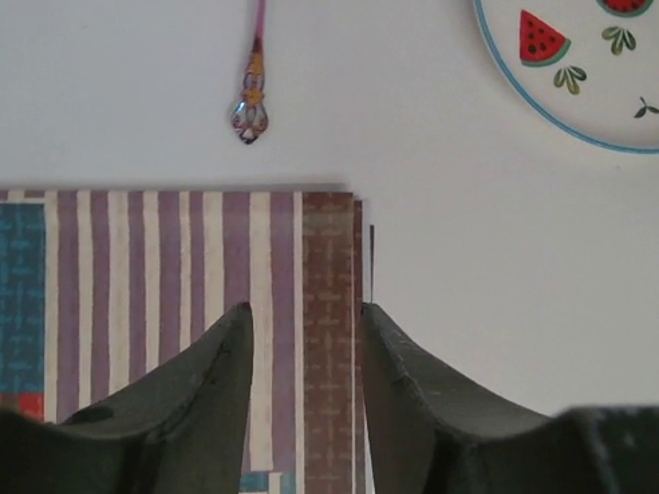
From the jaws, how far left or right is the plate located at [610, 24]? Measure in mm.
right by 186

Is the iridescent spoon on the gripper's right or left side?
left

What is the forward (approach-axis) distance from the jaw tips to the plate? Measure in mm. Just the number.
227

